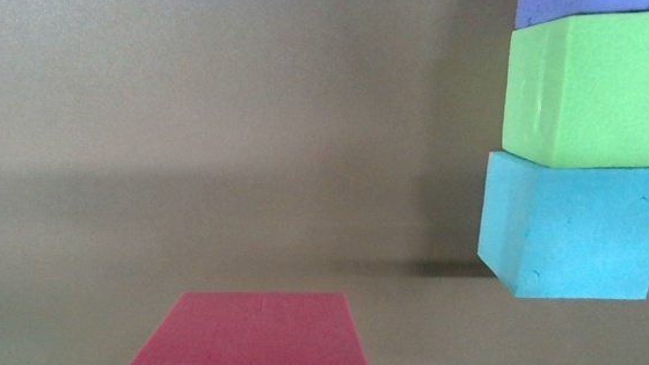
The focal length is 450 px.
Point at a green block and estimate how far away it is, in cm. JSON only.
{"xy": [580, 109], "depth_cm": 18.1}
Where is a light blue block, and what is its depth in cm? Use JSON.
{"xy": [567, 233], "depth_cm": 19.7}
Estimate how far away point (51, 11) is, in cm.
24.3
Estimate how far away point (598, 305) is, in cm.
26.6
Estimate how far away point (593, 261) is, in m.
0.199
